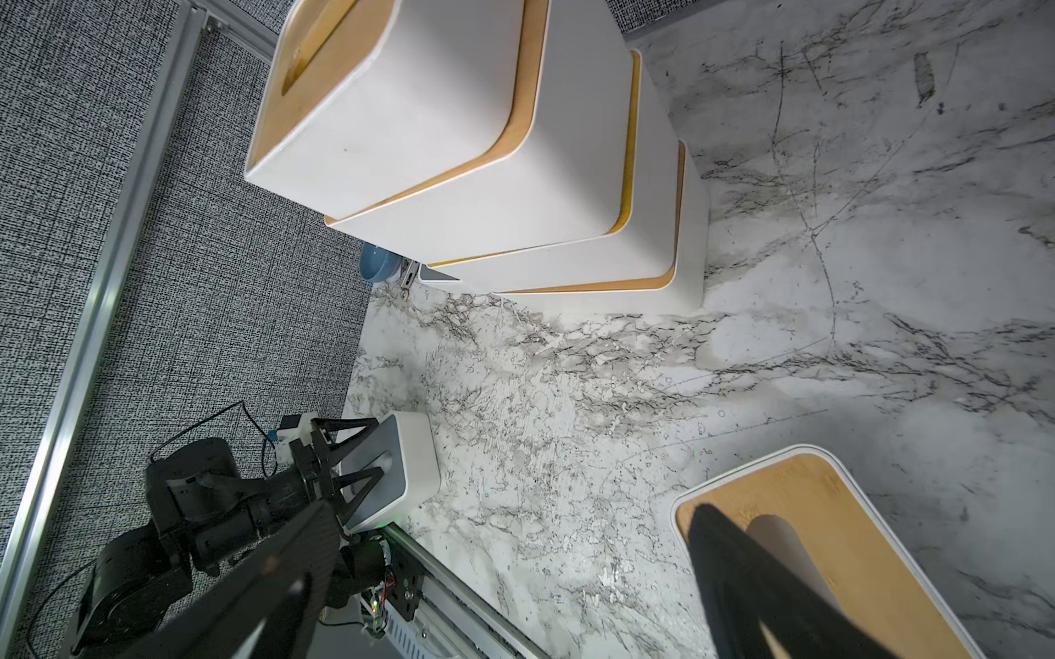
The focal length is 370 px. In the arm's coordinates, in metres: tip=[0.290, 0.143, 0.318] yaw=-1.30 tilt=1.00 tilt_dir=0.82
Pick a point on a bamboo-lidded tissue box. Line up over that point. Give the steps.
Bamboo-lidded tissue box: at (386, 104)
Where the gripper would land: (722, 484)
Offset right in the picture ~ -0.045 m
Offset up in the picture ~ 0.140 m
Picture right, in the arm's axes = (cos(yaw), sin(yaw)) = (cos(-1.30), sin(-1.30)) = (0.267, -0.964)
Picture up, in the arm's axes = (-sin(yaw), cos(yaw)) = (0.964, 0.267)
Move = offset right * picture right + offset up * picture up = -0.045 * (0.267, -0.964) + 0.140 * (0.964, 0.267) = (0.123, 0.081) m
New position = tip + move = (0.290, 0.143) + (0.123, 0.081) = (0.413, 0.224) m
Length of the move = sqrt(0.123**2 + 0.081**2) = 0.147 m
Already lined up (within 0.02 m)? 0.147 >= 0.02, so no
